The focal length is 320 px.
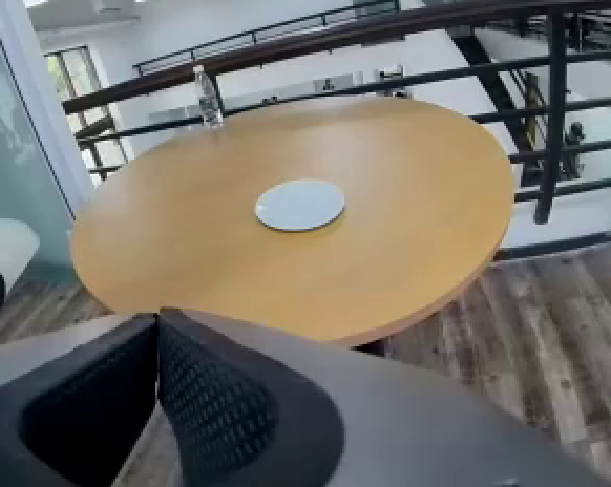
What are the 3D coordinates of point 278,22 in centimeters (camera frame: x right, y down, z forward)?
(-23.3, -443.8, 562.5)

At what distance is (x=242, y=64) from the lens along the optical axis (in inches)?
41.13

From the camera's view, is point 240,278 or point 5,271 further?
point 240,278

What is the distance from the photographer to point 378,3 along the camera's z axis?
5605mm

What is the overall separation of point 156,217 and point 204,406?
0.595 metres

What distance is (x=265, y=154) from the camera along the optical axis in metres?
0.788

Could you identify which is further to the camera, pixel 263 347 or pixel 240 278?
pixel 240 278

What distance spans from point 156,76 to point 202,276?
3.312ft

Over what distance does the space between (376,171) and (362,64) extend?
6.224 m

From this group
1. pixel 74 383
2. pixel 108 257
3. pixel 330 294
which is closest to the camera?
pixel 74 383

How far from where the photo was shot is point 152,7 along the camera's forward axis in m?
4.949

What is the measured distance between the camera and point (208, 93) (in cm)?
95.8

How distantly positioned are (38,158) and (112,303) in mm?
1140

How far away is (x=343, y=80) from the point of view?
19.414 feet

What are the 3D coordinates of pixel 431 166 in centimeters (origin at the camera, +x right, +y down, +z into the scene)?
(24.5, -13.3, 63.1)

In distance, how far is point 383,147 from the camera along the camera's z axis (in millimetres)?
721

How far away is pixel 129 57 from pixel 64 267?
6.508m

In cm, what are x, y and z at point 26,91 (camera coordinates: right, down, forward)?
(-110.7, -58.8, 84.1)

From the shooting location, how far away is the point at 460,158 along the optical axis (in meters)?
0.638

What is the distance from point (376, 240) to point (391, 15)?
90.2cm

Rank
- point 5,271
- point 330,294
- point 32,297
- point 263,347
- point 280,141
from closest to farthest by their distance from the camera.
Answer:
1. point 263,347
2. point 5,271
3. point 330,294
4. point 280,141
5. point 32,297

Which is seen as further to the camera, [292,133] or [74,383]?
[292,133]

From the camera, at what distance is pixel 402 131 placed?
0.775 m
